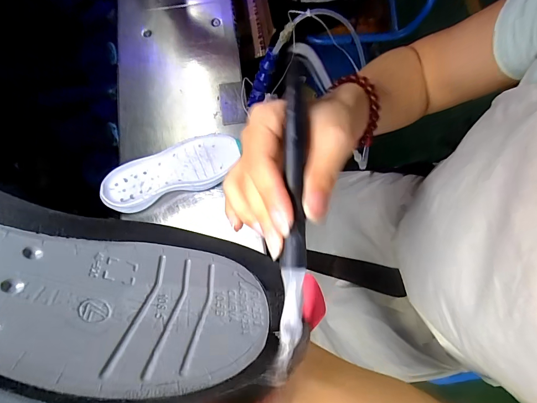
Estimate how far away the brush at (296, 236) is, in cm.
17.8
